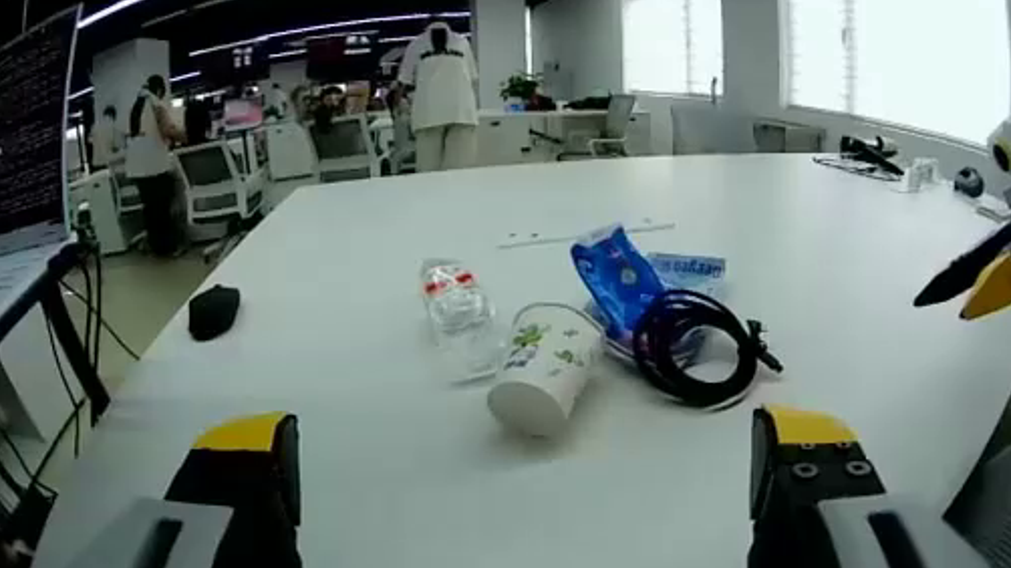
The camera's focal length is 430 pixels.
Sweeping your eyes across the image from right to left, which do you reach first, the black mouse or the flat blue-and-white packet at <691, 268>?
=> The flat blue-and-white packet
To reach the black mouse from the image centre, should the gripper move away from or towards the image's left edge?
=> Towards
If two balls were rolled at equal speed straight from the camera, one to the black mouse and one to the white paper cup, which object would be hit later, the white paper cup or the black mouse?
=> The black mouse
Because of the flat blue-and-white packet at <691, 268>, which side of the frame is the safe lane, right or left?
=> Left
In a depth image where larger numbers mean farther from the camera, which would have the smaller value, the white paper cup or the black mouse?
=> The white paper cup
